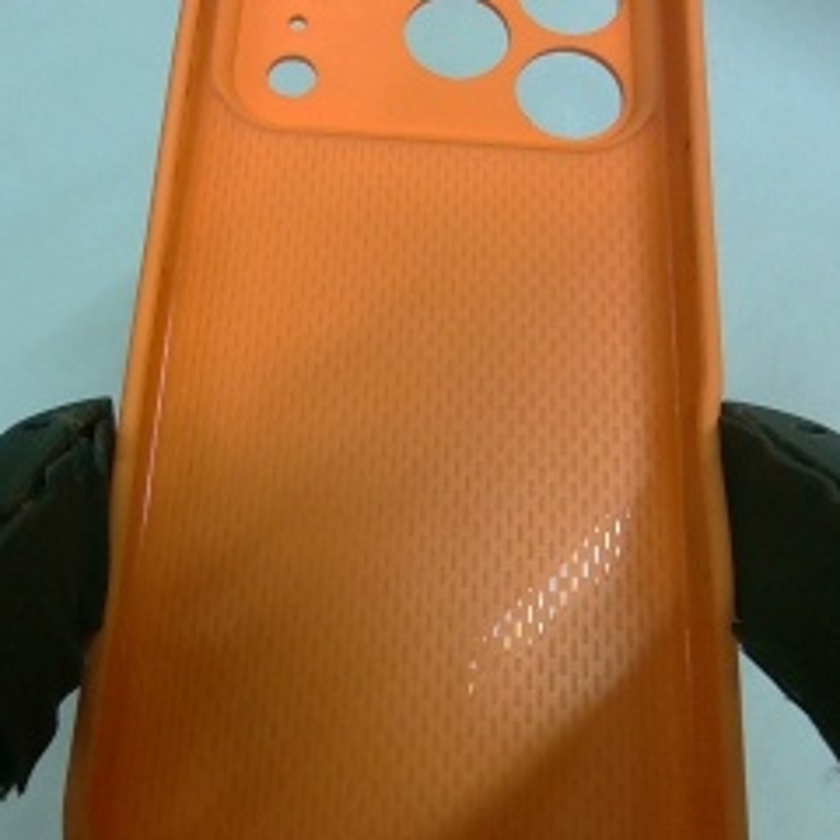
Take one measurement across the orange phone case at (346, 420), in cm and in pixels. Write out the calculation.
Actual size ≈ 6.9 cm
Edges: (120, 420), (715, 420)
Size in pixels = 715 - 120 = 595 px
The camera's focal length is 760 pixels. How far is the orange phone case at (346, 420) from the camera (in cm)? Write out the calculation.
Depth = focal length · actual size / size in pixels = 760 · 6.9 / 595 = 8.8 cm
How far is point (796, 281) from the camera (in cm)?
19.6
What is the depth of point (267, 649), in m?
0.088
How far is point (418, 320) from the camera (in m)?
0.098
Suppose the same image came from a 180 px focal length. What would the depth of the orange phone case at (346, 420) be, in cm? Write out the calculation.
Depth = focal length · actual size / size in pixels = 180 · 6.9 / 595 = 2.1 cm
